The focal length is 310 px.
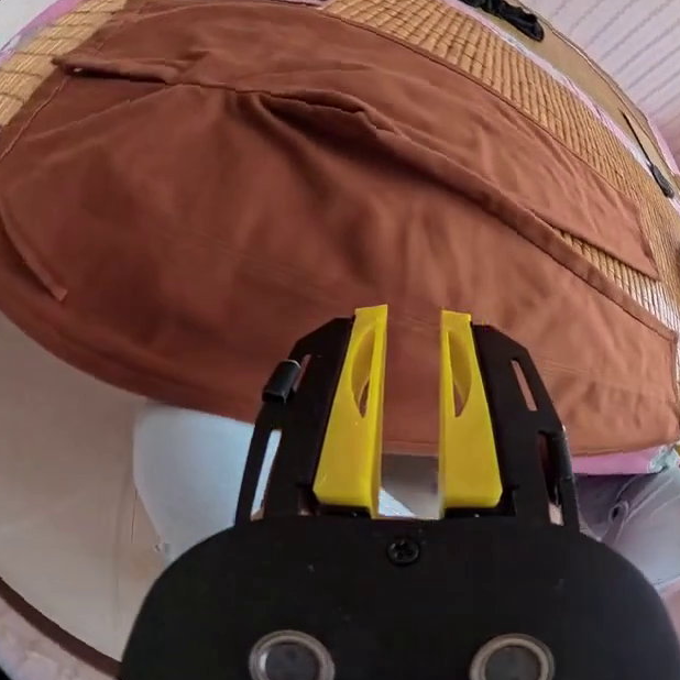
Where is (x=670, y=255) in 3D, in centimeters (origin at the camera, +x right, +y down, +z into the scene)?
(81.3, -19.4, 45.2)

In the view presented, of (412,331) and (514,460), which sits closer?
(514,460)

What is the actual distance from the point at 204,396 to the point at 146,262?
99 mm

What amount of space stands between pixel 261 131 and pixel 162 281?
0.15 m

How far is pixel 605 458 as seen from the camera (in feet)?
0.95

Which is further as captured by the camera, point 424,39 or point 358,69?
point 424,39

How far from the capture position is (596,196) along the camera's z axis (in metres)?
0.38

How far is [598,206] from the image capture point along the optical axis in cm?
37.4

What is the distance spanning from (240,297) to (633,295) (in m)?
0.55

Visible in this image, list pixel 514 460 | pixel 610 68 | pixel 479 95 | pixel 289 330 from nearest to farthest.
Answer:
pixel 514 460 < pixel 289 330 < pixel 479 95 < pixel 610 68

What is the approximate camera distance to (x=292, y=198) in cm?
22.7

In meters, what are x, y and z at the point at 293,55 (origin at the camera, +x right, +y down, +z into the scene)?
(-0.075, -0.316, 0.262)

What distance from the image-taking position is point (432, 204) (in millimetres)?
257

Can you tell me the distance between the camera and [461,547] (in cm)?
4.7

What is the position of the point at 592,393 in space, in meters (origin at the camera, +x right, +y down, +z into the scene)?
(0.275, 0.068, 0.266)

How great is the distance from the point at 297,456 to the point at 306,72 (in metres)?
0.36

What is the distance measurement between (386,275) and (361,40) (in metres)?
0.36

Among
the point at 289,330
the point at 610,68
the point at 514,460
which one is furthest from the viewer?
the point at 610,68

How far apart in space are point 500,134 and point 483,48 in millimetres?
306

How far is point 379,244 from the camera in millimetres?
238

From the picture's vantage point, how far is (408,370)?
0.735 ft

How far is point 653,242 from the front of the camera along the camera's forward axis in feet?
1.40

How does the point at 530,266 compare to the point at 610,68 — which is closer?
the point at 530,266
